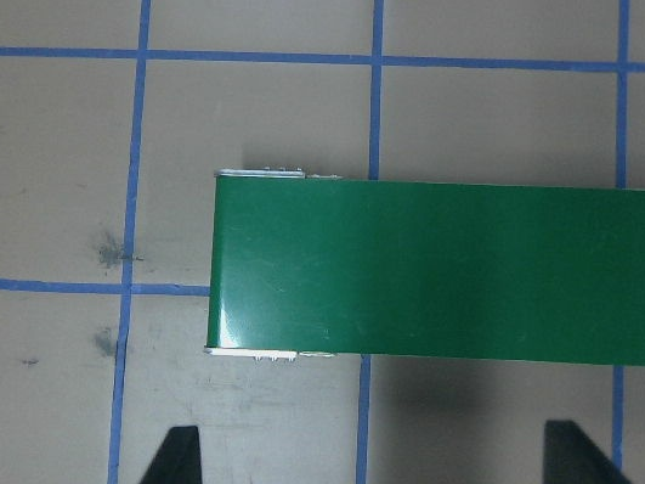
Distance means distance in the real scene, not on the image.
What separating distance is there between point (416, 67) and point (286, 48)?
135 mm

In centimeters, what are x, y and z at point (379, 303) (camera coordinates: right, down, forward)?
(4.9, 5.3, 48.6)

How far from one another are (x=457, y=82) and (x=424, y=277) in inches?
8.47

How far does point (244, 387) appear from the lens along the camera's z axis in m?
0.559

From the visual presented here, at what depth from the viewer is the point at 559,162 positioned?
0.557m

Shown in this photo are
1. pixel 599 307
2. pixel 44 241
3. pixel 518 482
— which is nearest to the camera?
pixel 599 307

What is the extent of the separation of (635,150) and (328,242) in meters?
0.327

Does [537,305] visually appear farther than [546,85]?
No

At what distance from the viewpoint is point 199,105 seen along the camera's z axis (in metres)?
0.577

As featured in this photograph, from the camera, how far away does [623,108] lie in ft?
1.830

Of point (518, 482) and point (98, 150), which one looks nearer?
point (518, 482)

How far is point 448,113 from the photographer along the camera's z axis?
1.855 ft

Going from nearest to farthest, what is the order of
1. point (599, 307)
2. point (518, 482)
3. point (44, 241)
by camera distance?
point (599, 307) < point (518, 482) < point (44, 241)

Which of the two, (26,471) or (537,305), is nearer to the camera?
(537,305)

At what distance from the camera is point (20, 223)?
0.579m

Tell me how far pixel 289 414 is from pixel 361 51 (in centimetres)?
37.2

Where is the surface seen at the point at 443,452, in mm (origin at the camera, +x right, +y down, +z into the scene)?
(117, 204, 546)

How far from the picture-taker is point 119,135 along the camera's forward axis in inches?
22.80

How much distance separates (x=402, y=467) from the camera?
547mm

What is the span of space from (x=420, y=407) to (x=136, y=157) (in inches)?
14.96

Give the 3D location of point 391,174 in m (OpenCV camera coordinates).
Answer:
(0.070, -0.068, 0.564)

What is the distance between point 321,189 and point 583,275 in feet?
0.780

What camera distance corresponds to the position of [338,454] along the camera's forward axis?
55.1cm
